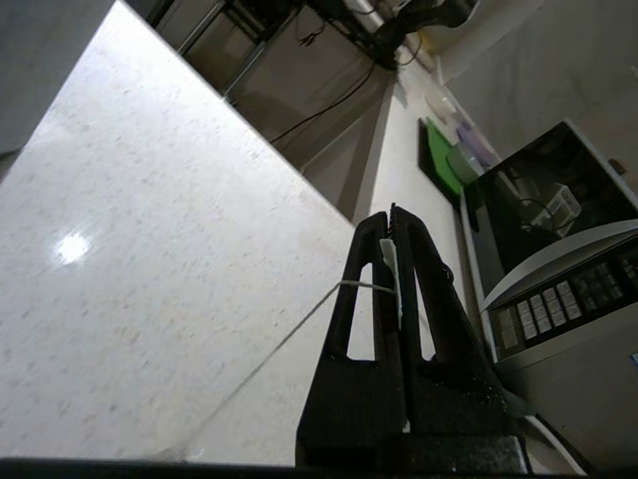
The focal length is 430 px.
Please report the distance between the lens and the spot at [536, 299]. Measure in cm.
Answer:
56.9 centimetres
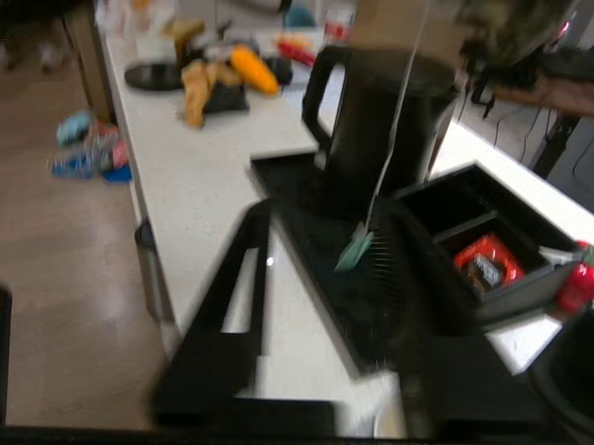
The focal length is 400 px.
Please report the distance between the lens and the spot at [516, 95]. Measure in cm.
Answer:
112.6 centimetres
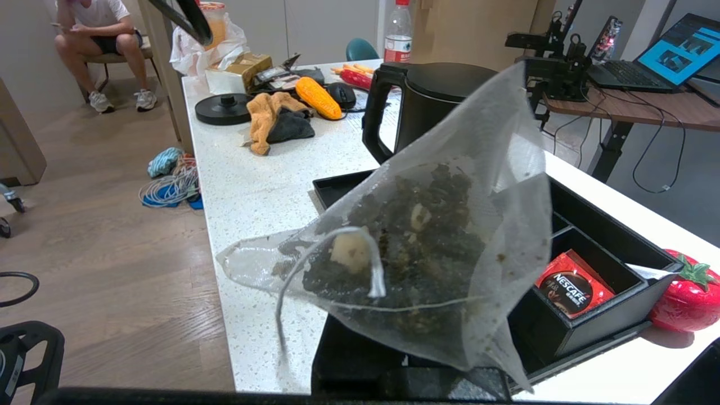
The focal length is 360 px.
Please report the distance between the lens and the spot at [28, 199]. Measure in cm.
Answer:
217.0 centimetres
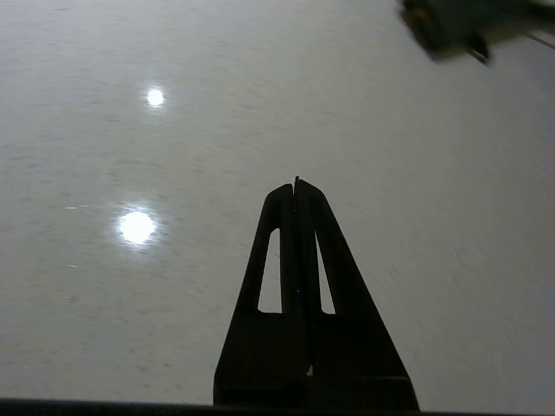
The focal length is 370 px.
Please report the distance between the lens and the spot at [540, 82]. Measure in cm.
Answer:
42.2 centimetres
